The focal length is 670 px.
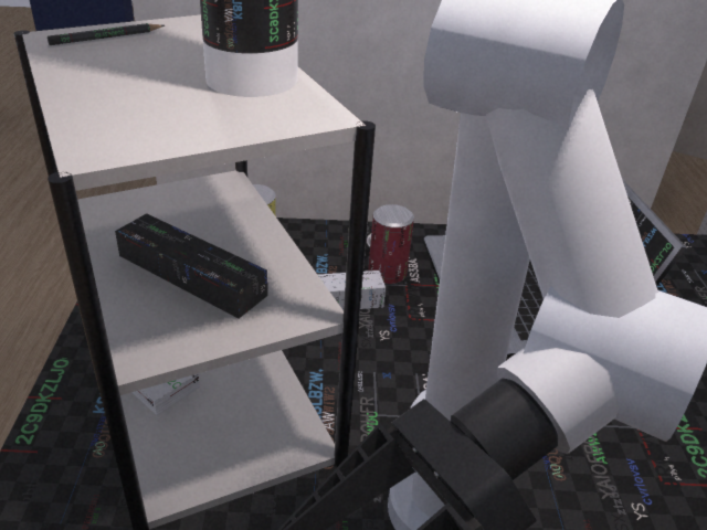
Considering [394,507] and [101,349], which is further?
[394,507]

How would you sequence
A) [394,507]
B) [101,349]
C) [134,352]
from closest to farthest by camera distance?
[101,349] < [134,352] < [394,507]

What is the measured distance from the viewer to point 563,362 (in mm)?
413

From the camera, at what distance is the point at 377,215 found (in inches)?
42.23

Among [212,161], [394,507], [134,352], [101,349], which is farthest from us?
[394,507]

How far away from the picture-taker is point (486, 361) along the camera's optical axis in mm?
577

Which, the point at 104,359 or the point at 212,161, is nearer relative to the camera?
the point at 212,161

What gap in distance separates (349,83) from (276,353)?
2.285 ft

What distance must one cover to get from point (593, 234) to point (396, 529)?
48.1 cm

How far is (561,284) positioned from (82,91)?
0.449 metres

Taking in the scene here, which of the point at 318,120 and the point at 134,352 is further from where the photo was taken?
the point at 134,352

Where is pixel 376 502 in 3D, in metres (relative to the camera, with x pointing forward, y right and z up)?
(0.788, 0.026, -0.281)

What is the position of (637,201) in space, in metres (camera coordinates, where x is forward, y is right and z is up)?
(1.011, 0.418, 0.094)

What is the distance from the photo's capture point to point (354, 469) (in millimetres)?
456

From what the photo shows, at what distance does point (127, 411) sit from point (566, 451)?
0.612 m

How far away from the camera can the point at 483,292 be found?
1.714 ft

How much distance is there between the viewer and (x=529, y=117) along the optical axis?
1.332 feet

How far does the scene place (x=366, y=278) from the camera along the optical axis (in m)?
1.069

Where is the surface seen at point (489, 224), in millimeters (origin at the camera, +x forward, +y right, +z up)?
(481, 97, 29)

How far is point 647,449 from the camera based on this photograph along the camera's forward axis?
882 millimetres

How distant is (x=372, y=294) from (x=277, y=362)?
0.660 feet

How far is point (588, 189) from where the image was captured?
406 mm

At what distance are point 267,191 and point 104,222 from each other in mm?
371
